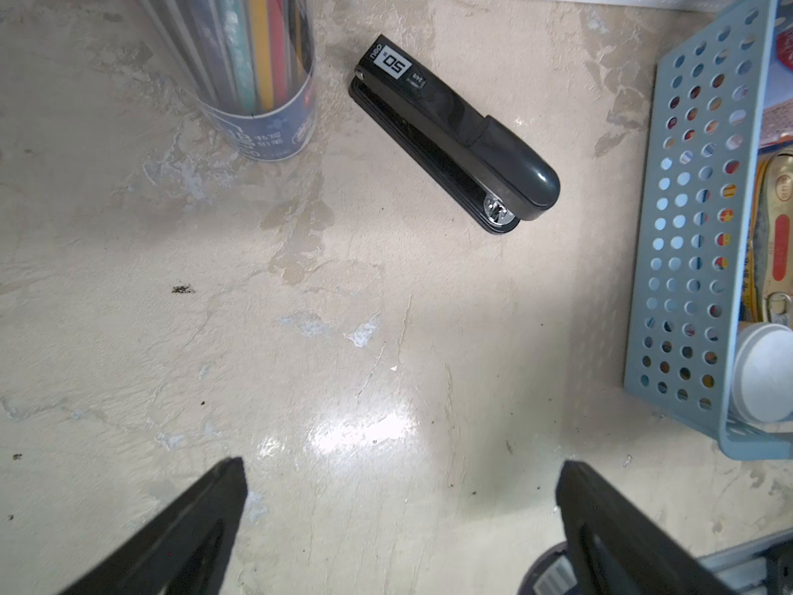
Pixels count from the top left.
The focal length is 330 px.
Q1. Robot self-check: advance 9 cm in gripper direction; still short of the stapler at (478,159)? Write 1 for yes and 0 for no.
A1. 1

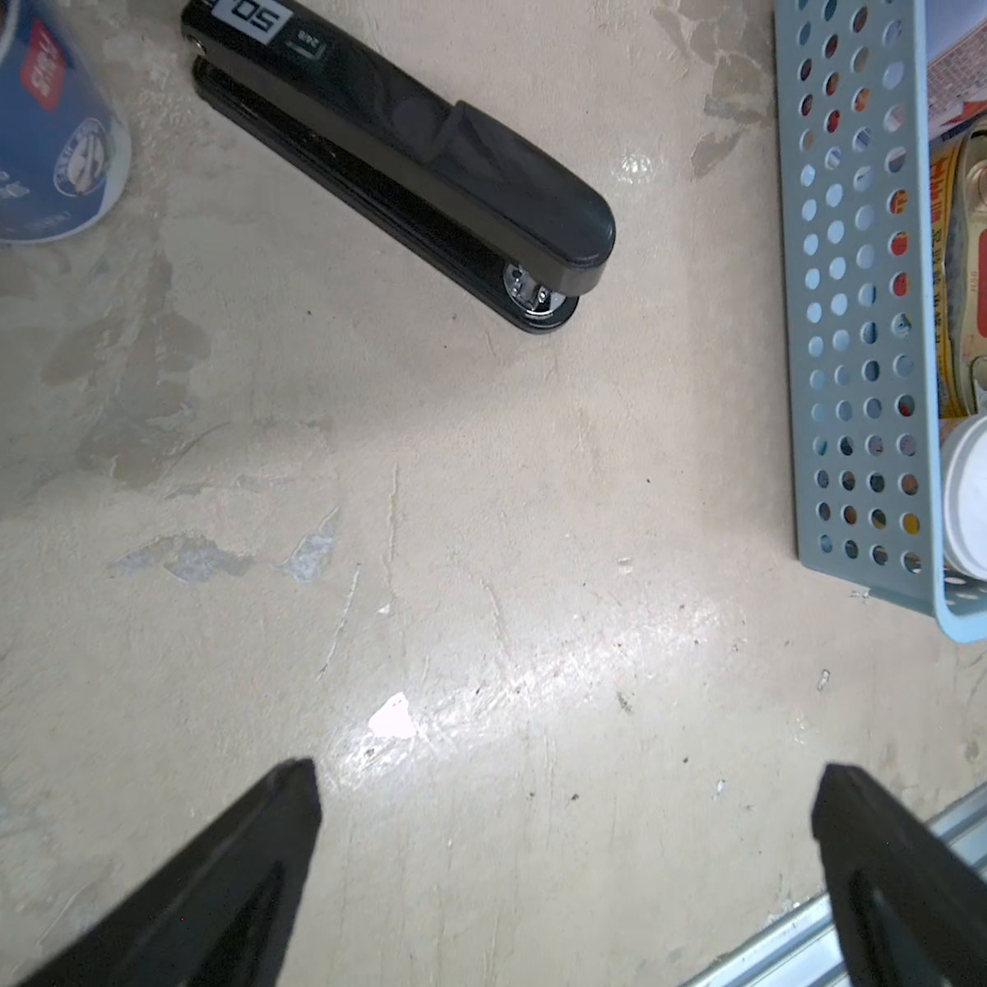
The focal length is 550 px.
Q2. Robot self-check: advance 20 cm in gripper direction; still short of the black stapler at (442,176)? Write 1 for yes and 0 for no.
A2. 0

